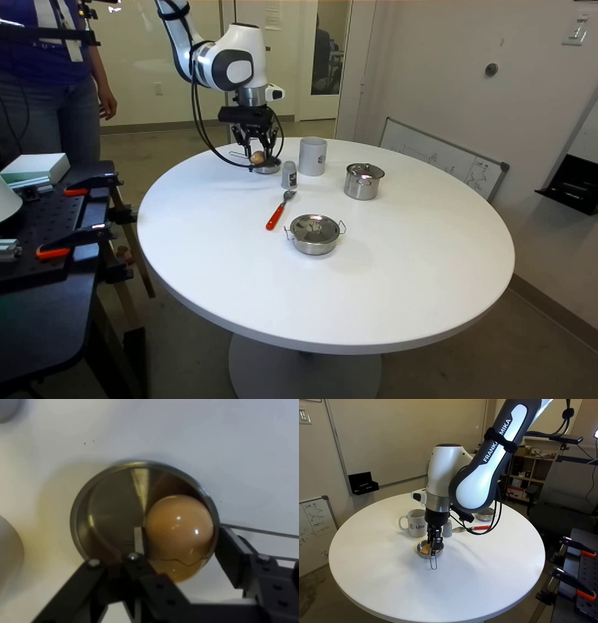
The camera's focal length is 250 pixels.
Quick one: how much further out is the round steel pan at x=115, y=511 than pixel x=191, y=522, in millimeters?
Approx. 27 mm
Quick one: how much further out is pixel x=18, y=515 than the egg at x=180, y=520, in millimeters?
Approx. 34 mm
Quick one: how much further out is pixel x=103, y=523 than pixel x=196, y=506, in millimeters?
Approx. 27 mm
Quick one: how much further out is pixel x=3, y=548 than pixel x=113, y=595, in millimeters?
Approx. 62 mm
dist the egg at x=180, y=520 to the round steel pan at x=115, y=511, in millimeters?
Approx. 52 mm
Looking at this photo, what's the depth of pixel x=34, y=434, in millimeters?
Approx. 162 mm
